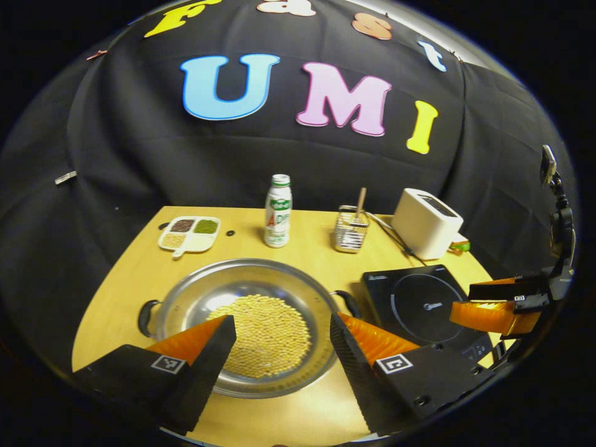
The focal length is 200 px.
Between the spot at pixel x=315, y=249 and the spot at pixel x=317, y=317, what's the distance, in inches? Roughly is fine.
about 10 inches

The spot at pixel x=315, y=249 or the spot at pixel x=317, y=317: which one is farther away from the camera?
the spot at pixel x=315, y=249

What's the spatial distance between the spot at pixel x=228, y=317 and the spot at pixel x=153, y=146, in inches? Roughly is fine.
about 27 inches

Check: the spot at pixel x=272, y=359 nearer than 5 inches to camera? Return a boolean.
false

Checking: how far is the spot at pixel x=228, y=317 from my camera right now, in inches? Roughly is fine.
about 5 inches

